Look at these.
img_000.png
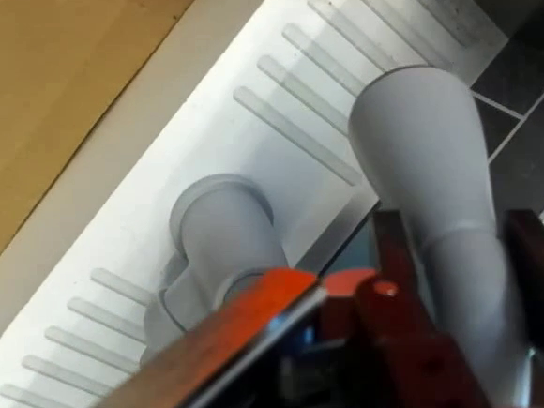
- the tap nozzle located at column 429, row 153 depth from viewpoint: 17 cm
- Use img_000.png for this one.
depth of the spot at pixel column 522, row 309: 15 cm
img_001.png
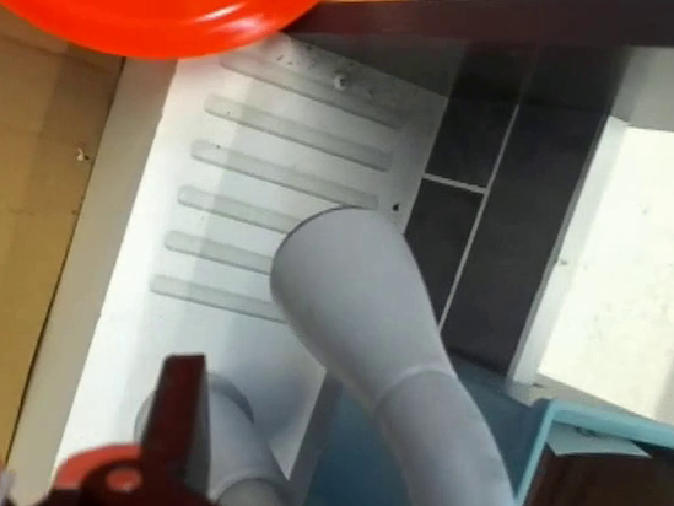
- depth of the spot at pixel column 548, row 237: 31 cm
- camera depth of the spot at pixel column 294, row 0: 33 cm
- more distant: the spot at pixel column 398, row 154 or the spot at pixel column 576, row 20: The spot at pixel column 398, row 154
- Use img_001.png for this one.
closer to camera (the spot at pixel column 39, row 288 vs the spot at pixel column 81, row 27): The spot at pixel column 81, row 27
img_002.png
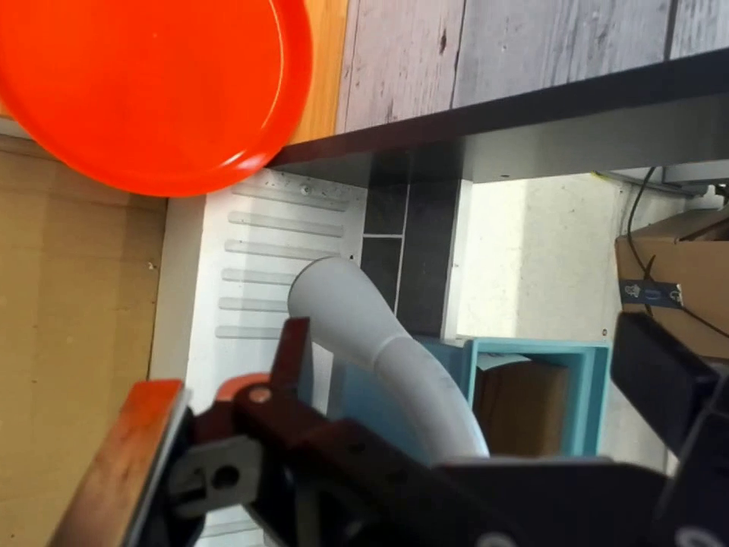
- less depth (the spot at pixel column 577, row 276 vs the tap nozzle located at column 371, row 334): The tap nozzle located at column 371, row 334
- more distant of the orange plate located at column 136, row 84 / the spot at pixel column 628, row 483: The orange plate located at column 136, row 84
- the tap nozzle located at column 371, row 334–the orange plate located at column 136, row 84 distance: 20 cm
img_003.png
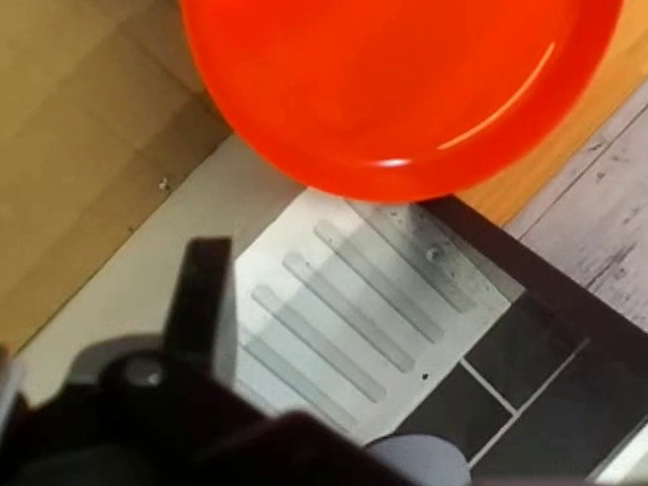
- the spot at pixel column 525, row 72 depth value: 40 cm
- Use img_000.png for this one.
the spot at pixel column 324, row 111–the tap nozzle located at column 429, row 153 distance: 17 cm
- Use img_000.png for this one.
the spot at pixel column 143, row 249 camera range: 34 cm
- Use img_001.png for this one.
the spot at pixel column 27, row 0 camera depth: 30 cm
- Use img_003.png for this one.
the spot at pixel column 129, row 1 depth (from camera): 43 cm
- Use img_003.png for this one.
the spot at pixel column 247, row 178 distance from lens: 44 cm
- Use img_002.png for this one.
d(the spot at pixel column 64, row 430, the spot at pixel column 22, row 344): 7 cm
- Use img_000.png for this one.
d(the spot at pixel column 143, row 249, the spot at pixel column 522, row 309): 23 cm
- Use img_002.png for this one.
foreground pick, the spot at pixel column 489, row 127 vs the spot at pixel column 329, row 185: The spot at pixel column 489, row 127
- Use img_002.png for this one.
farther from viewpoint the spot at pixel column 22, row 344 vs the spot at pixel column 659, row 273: The spot at pixel column 659, row 273
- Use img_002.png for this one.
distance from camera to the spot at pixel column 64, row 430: 40 cm
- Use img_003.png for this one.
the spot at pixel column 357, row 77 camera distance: 38 cm
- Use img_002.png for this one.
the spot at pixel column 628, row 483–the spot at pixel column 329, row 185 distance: 32 cm
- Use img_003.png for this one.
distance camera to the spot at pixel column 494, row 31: 39 cm
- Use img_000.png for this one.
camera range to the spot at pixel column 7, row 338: 34 cm
